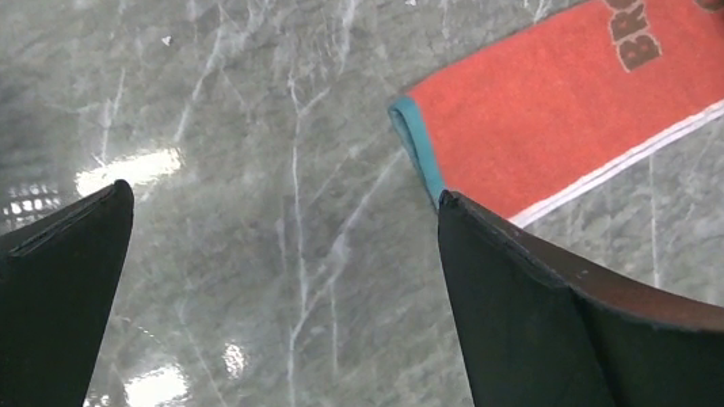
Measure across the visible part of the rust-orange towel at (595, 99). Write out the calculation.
Physical size ≈ 12.9 cm
Opposite edges: (554, 16), (628, 164)
Size in the image = √((628 - 554)² + (164 - 16)²) = 165 px
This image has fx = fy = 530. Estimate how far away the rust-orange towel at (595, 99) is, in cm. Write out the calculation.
Distance = focal length · physical size / size in the image = 530 · 12.9 / 165 = 41.4 cm
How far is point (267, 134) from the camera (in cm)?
35.8
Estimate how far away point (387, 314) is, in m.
0.362
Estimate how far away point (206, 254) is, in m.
0.342
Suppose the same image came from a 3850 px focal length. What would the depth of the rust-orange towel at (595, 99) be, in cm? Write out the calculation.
Distance = focal length · physical size / size in the image = 3850 · 12.9 / 165 = 301.0 cm
